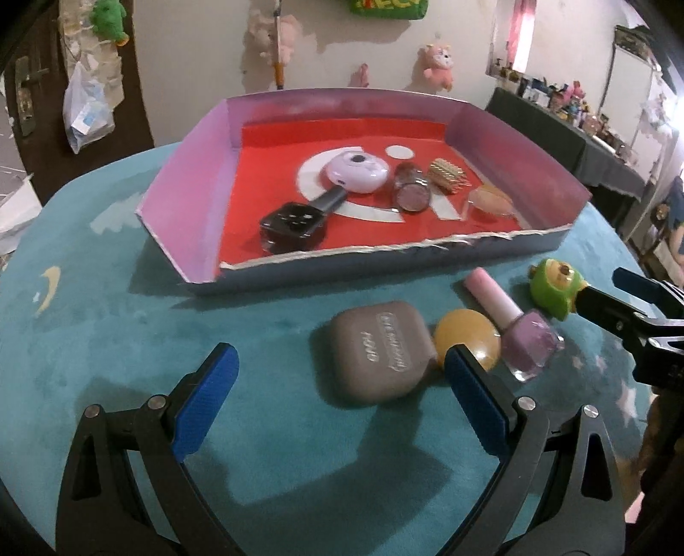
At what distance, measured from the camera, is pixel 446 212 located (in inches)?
8.18

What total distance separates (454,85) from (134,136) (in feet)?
5.191

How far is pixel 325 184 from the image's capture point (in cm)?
22.6

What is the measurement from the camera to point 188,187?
5.76 inches

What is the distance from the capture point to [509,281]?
16.5cm

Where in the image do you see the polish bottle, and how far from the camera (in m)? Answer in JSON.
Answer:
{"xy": [517, 329], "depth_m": 0.119}

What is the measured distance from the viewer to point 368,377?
4.15 inches

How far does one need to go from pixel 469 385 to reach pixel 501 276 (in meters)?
0.115

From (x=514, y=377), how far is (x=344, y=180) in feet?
0.618

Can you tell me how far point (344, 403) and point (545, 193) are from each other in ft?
0.853

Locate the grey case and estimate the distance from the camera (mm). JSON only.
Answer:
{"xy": [381, 351], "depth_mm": 113}

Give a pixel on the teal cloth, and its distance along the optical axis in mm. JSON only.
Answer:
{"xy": [128, 342], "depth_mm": 121}

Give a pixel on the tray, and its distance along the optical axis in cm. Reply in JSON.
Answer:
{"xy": [188, 188], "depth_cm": 14.7}

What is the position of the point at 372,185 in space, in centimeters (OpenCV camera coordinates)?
(2.7, -7.1, 20.6)

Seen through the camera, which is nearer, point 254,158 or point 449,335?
point 449,335

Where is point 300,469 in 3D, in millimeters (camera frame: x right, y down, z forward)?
(-17, 87, 92)

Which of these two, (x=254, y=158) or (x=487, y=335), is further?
(x=254, y=158)

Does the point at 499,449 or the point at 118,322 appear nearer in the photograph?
the point at 499,449

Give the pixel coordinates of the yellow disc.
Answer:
(468, 338)

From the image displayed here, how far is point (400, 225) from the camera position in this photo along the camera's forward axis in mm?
193

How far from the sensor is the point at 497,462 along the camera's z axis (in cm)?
9.0

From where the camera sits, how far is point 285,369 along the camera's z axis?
123 millimetres
